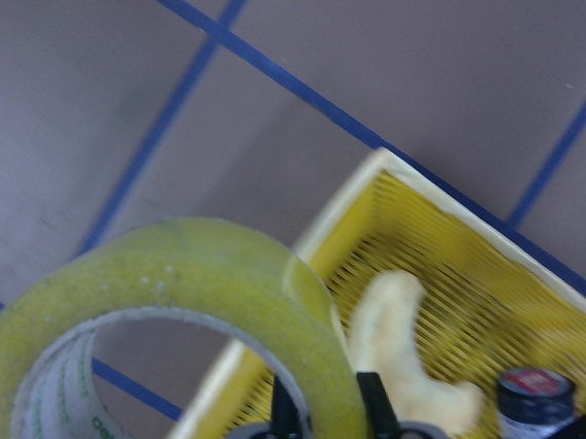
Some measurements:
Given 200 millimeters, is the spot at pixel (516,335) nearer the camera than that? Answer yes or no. No
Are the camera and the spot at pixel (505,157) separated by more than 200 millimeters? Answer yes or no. Yes
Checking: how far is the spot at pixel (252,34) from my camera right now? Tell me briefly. The depth is 316 millimeters.
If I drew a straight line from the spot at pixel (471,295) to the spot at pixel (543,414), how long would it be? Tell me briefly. approx 85 millimeters
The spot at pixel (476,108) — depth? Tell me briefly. Approximately 327 millimeters.
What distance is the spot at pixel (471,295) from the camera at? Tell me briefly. Around 334 millimeters.
